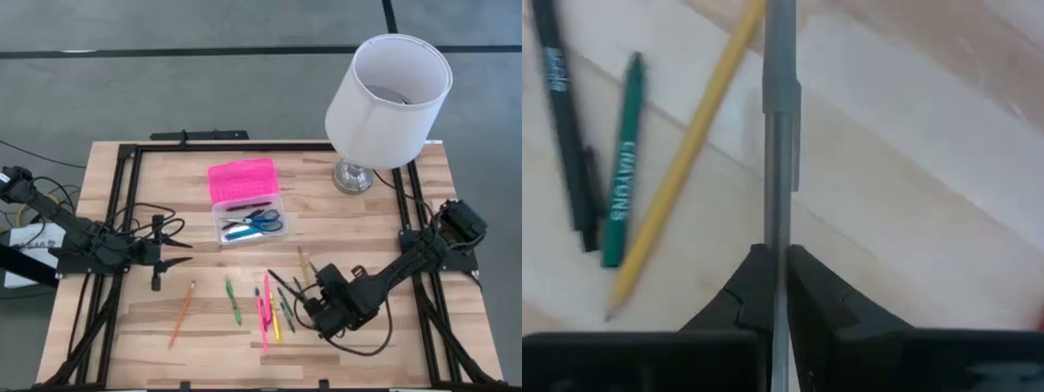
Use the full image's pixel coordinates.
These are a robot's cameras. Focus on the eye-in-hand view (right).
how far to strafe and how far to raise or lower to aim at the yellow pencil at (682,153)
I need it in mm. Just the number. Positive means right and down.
[-35, -22]

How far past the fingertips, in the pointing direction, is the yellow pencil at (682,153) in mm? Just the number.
48

